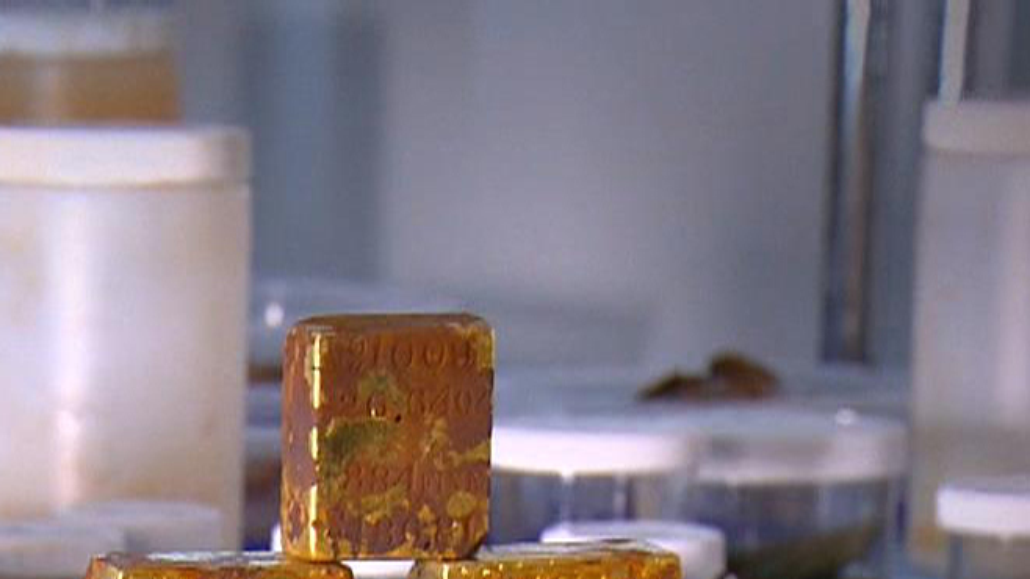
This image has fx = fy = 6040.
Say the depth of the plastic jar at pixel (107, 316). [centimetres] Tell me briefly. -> 165 cm.
